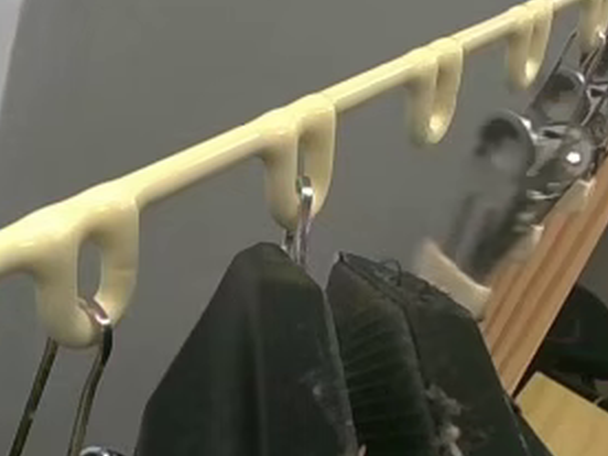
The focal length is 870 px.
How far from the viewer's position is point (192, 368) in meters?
0.07

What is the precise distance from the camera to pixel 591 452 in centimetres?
52.8

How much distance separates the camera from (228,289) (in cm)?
8.3

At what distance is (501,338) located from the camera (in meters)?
0.56

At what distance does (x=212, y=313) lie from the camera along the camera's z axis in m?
0.08

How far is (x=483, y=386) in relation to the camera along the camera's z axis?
0.07 meters

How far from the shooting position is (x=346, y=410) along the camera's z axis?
0.227 ft

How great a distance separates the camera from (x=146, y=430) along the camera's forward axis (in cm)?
7.3
